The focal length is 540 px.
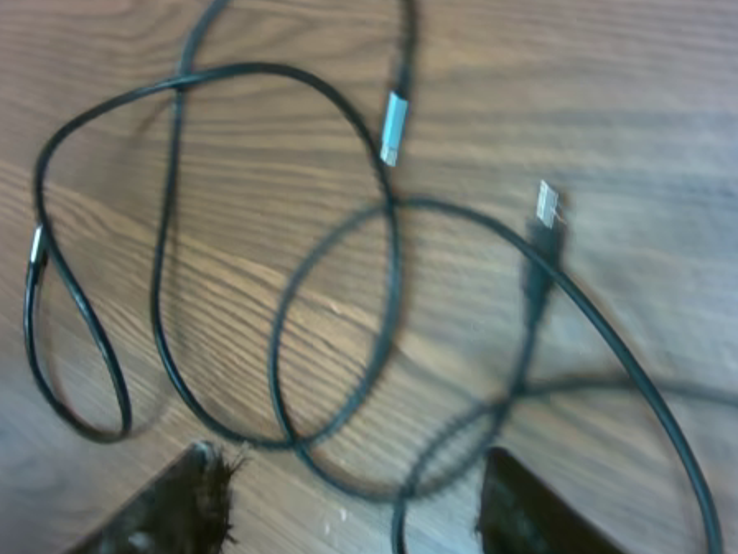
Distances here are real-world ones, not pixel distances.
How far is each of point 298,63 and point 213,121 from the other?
5.7 centimetres

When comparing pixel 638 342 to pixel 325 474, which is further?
pixel 325 474

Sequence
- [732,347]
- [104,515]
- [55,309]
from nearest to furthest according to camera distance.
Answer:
[732,347]
[104,515]
[55,309]

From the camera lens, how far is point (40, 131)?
34.6cm

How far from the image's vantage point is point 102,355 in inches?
11.77

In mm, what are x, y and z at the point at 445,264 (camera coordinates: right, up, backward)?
(31, 5, -217)

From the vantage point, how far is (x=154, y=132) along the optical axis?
0.30 m

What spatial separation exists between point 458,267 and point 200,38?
0.634 ft

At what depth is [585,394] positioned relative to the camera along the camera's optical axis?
191mm

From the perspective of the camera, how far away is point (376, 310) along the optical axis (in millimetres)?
229

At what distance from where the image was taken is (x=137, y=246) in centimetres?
29.8

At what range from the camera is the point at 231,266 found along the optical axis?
0.873 feet

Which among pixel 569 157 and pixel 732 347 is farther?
pixel 569 157

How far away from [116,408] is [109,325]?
0.05m

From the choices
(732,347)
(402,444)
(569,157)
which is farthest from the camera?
(402,444)

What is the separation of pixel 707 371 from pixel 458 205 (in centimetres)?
10.4

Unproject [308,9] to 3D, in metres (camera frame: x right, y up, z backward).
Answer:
(-0.029, 0.129, -0.257)

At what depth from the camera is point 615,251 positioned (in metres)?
0.19

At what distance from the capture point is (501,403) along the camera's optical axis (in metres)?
0.20

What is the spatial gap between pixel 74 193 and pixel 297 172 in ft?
0.54

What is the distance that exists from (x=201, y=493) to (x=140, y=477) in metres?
0.24

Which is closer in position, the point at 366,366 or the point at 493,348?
the point at 493,348

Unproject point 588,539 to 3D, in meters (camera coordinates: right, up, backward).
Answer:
(0.026, -0.031, -0.063)
